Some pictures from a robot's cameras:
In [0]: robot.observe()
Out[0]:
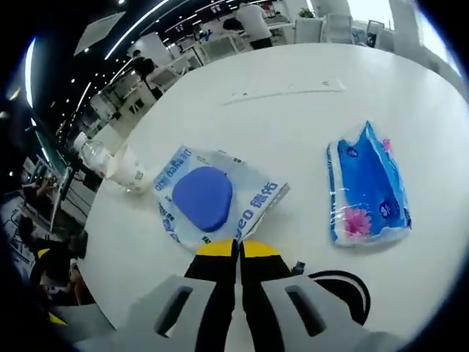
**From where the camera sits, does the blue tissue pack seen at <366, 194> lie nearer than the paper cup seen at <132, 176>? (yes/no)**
Yes.

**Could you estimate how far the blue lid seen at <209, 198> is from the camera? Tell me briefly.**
Its depth is about 18.2 cm.

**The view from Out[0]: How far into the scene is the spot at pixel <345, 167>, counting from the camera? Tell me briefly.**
About 15.4 cm from the camera.

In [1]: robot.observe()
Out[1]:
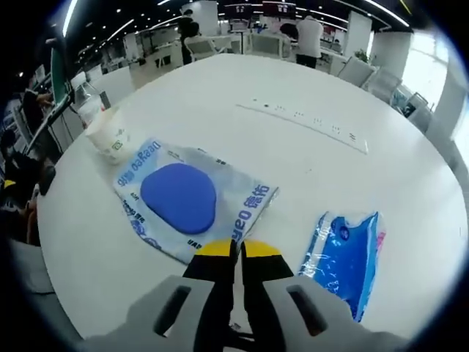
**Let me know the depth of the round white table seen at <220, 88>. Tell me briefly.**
Its depth is about 37.3 cm.

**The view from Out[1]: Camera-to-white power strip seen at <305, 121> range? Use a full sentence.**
The camera is 27.8 cm from the white power strip seen at <305, 121>.

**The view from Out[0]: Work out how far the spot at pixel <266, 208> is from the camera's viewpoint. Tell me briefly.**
About 14.4 cm from the camera.

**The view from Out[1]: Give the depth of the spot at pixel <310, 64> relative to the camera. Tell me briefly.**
Roughly 176.2 cm.

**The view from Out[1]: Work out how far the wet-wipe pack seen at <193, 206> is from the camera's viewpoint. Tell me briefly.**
Roughly 16.1 cm from the viewpoint.

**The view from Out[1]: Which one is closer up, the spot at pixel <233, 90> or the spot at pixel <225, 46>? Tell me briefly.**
The nearer one is the spot at pixel <233, 90>.

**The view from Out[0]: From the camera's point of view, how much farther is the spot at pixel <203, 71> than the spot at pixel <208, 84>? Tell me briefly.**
Just about 17.8 cm.

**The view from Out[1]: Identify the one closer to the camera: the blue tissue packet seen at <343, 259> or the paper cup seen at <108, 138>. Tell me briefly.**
The blue tissue packet is in front.

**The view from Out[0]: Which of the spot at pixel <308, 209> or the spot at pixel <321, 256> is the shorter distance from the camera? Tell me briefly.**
The spot at pixel <321, 256> is closer to the camera.

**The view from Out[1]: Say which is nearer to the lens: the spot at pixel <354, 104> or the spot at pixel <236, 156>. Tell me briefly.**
Going with the spot at pixel <236, 156>.

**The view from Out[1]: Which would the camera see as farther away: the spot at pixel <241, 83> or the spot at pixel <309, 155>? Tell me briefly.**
Looks like the spot at pixel <241, 83>.

